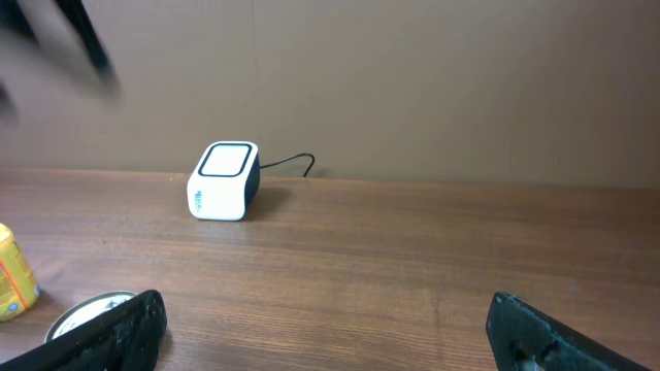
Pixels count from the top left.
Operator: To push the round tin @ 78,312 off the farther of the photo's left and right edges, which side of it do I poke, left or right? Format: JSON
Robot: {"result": "left"}
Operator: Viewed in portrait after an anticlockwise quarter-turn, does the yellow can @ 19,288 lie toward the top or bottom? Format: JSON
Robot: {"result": "bottom"}
